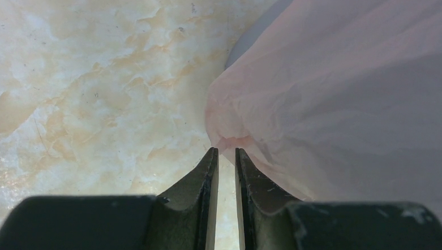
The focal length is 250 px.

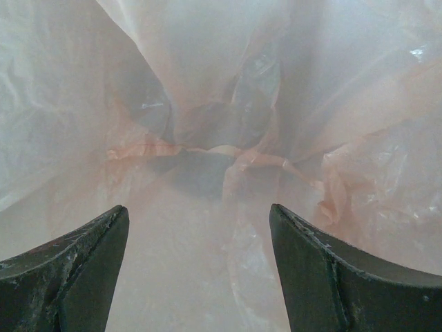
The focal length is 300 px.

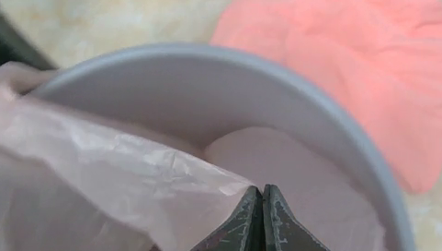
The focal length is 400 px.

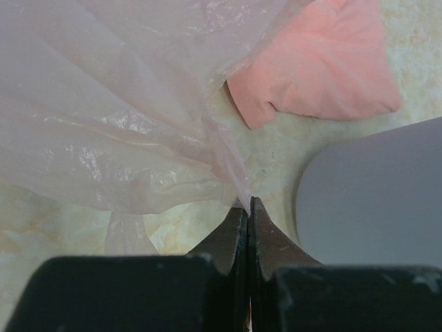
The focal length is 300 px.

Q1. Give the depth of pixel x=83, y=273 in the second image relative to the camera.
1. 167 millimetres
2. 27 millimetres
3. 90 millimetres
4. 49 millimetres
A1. 3

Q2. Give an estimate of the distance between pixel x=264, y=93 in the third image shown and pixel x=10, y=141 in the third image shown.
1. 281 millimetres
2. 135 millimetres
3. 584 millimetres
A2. 2

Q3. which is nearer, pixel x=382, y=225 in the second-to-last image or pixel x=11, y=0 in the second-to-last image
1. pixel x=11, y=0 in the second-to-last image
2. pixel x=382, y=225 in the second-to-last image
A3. 2

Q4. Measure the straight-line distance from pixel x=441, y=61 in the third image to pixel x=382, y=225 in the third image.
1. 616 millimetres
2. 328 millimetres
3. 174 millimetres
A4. 2

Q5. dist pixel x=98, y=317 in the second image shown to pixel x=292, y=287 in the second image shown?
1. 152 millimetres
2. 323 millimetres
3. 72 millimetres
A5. 3

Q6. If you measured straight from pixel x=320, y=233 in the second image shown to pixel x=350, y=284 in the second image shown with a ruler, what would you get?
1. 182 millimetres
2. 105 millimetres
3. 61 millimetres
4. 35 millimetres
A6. 4

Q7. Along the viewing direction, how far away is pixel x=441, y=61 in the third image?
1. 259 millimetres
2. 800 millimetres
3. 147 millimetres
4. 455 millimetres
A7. 4

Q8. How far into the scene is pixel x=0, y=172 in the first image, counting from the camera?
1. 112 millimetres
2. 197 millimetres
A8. 2

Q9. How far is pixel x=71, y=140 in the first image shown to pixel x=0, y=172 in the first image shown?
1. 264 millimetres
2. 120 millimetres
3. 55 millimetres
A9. 3

